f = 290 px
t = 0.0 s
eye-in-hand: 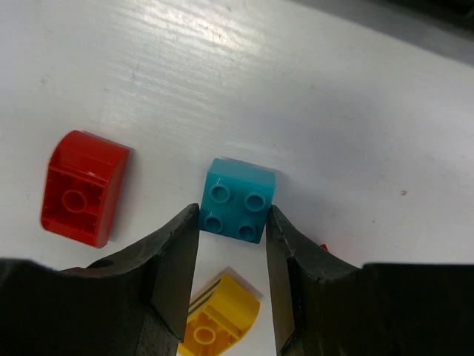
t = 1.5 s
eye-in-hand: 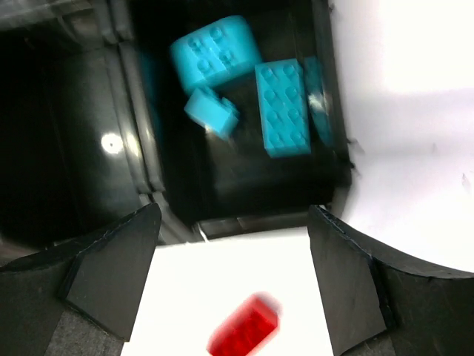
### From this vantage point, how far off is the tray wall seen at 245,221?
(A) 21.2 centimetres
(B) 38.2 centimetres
(A) 21.2 centimetres

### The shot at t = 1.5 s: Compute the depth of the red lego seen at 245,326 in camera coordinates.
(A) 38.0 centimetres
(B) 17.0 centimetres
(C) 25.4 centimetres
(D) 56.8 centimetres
(C) 25.4 centimetres

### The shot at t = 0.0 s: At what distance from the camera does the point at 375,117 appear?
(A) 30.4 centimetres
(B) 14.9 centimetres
(B) 14.9 centimetres

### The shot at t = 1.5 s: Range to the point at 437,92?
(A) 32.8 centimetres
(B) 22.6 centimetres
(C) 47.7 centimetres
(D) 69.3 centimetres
(B) 22.6 centimetres

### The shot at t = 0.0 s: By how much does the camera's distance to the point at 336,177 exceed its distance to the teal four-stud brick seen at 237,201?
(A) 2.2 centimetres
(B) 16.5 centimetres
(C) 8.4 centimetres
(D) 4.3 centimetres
(A) 2.2 centimetres

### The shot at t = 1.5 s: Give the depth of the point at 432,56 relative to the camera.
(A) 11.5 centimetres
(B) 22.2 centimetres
(B) 22.2 centimetres

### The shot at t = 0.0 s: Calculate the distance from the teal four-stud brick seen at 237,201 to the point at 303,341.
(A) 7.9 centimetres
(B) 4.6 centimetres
(A) 7.9 centimetres

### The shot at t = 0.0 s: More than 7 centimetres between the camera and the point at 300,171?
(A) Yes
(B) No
(A) Yes

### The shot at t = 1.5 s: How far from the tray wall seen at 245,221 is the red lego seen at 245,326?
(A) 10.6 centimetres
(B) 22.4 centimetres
(A) 10.6 centimetres

